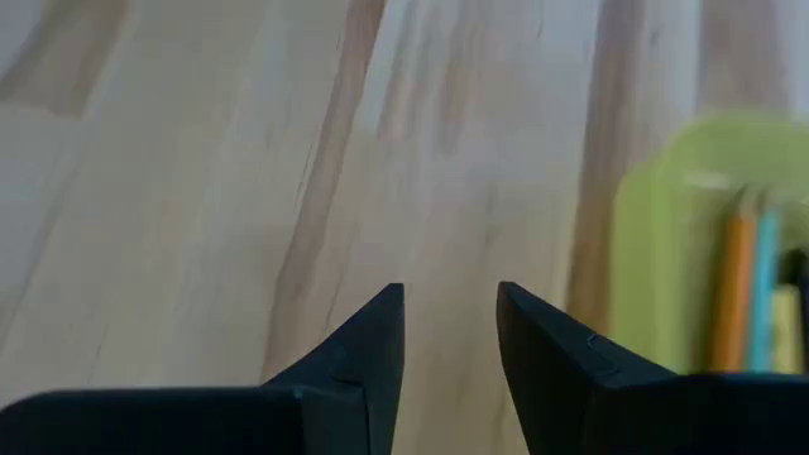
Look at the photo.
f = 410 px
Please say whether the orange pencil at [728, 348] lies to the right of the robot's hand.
Yes.

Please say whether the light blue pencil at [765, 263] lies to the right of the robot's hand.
Yes.

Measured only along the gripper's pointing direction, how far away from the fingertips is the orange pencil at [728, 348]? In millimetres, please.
Approximately 17mm.

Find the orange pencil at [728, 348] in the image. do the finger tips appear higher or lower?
Higher.

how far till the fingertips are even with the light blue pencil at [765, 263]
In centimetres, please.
Approximately 3.3cm.

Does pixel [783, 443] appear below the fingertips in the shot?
Yes.

